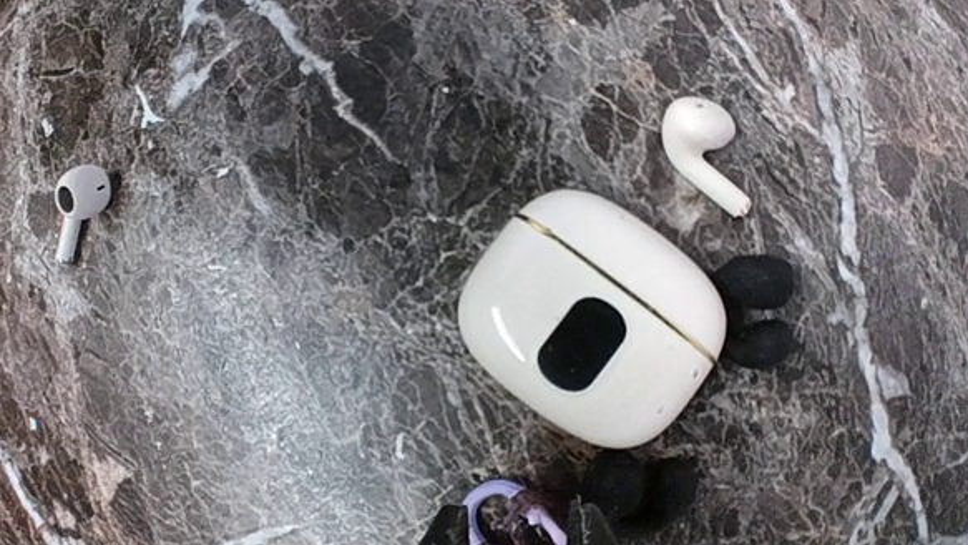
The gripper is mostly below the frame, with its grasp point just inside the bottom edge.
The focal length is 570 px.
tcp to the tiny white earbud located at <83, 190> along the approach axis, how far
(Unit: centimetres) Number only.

5.6

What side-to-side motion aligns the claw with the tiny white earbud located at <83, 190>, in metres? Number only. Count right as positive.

-0.119

